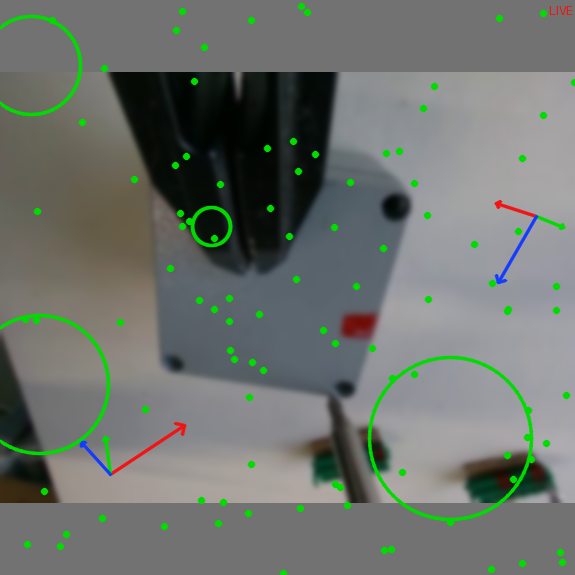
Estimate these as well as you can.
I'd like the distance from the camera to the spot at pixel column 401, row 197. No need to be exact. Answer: 9 centimeters
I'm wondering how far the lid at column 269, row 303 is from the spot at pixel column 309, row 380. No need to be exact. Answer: 3 centimeters
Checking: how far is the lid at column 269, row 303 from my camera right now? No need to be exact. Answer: 11 centimeters
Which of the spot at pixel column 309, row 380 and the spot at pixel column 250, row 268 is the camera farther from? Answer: the spot at pixel column 309, row 380
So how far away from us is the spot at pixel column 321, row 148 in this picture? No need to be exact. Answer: 6 centimeters
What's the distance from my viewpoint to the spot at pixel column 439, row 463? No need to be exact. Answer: 23 centimeters
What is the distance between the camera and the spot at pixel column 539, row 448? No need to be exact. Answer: 21 centimeters
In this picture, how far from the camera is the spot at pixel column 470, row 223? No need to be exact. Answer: 15 centimeters
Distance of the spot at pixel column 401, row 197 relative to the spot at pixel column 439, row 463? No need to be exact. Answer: 20 centimeters
